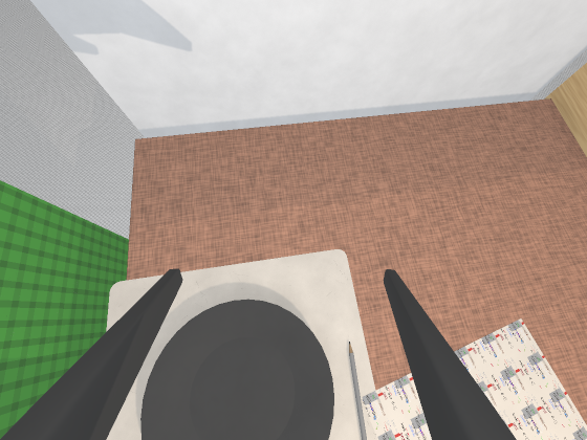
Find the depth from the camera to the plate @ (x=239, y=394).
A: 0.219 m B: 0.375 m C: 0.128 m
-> B
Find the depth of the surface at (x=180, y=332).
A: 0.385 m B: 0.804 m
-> A
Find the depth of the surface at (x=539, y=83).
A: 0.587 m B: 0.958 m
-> A
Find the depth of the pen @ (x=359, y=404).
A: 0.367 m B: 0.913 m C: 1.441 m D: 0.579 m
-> A
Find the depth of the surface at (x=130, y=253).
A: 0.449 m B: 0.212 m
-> A
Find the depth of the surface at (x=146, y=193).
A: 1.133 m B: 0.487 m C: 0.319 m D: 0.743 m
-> B
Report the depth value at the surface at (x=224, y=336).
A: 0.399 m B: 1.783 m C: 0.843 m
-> A
